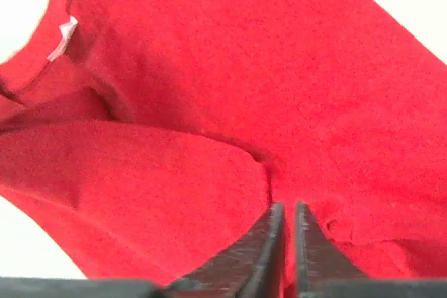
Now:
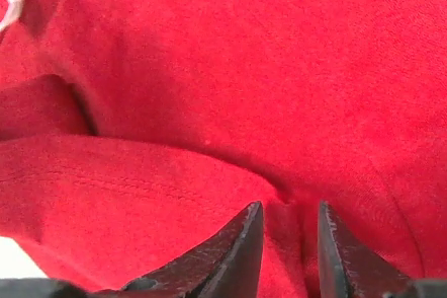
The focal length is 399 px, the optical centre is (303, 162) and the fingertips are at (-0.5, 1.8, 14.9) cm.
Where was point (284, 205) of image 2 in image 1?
[261, 167]
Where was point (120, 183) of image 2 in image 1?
[140, 158]
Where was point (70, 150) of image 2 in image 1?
[101, 133]
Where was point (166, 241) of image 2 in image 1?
[172, 200]
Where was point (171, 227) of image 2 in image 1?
[176, 189]
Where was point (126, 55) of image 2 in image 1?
[146, 69]
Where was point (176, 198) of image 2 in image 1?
[181, 167]
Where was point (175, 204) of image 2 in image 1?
[180, 172]
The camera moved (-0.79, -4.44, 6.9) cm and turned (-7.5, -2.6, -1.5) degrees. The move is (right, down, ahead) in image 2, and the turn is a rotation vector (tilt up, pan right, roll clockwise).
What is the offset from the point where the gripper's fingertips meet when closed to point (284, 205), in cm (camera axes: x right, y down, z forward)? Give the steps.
Same point in image 1: (261, 167)
Lens distortion: small
Without the rotation = (261, 167) rotated by (7.5, 2.6, 1.5) degrees = (280, 114)
Parallax in y = 114 - 205 = -91 px
Pixels from centre = 114 - 162 = -48 px
Depth = (focal length * move down - pixels from centre * move ahead) / parallax = (399 * (-4.44) - (-48) * 6.9) / (-91) = (-1771.56 - (-331.2)) / (-91) = -1440.36 / (-91) = 15.8 cm
Right of the camera = (x - centre x) * depth / focal length = (284 - 303) * 15.8 / 399 = -0.8 cm
Down from the camera = (y - centre y) * depth / focal length = (205 - 162) * 15.8 / 399 = 1.7 cm
Offset = (right, down, depth) - fingertips = (-0.8, 1.7, 15.8) - (-0.5, 1.8, 14.9) = (-0.3, -0.1, 0.9) cm
Would closing now pinch that exact spot? maybe
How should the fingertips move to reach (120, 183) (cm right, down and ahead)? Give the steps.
Same point in image 1: (140, 158)
Lens distortion: small
Without the rotation = (140, 158) rotated by (7.5, 2.6, 1.5) degrees = (160, 102)
Parallax in y = 102 - 183 = -81 px
Pixels from centre = 102 - 162 = -60 px
Depth = (focal length * move down - pixels from centre * move ahead) / parallax = (399 * (-4.44) - (-60) * 6.9) / (-81) = (-1771.56 - (-414)) / (-81) = -1357.56 / (-81) = 16.8 cm
Right of the camera = (x - centre x) * depth / focal length = (120 - 303) * 16.8 / 399 = -7.7 cm
Down from the camera = (y - centre y) * depth / focal length = (183 - 162) * 16.8 / 399 = 0.9 cm
Offset = (right, down, depth) - fingertips = (-7.7, 0.9, 16.8) - (-0.5, 1.8, 14.9) = (-7.2, -0.9, 1.9) cm
Would closing now pinch that exact spot? no
